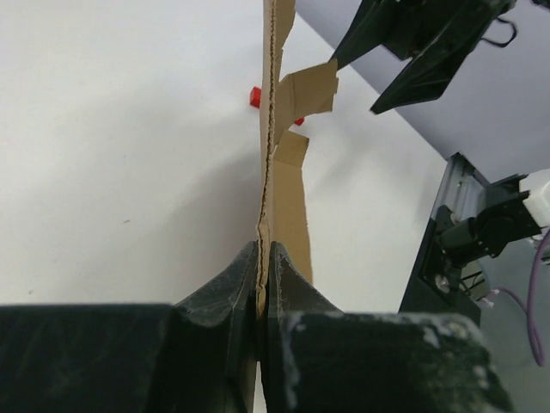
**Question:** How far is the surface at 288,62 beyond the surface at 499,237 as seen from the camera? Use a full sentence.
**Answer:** The difference in camera distance, the surface at 288,62 minus the surface at 499,237, is 13 centimetres.

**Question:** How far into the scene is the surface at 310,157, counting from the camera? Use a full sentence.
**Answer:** From the lens, the surface at 310,157 is about 50 centimetres away.

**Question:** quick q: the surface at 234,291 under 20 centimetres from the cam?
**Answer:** yes

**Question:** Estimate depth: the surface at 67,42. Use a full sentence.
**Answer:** The surface at 67,42 appears at a camera distance of 38 centimetres.

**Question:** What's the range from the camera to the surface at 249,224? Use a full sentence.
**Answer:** Looking through the camera, the surface at 249,224 is about 38 centimetres away.

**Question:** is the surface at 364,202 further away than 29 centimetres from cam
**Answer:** yes

